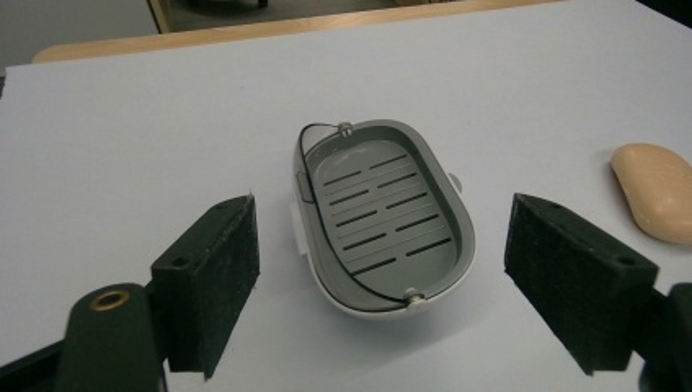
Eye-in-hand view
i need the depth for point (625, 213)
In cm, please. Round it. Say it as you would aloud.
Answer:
twenty-seven centimetres
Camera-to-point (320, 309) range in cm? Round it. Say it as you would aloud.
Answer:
twenty-one centimetres
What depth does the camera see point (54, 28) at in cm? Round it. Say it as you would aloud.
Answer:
one hundred eleven centimetres
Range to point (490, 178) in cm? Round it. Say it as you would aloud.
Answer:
twenty-eight centimetres
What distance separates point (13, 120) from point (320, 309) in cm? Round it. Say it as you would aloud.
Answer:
thirty centimetres
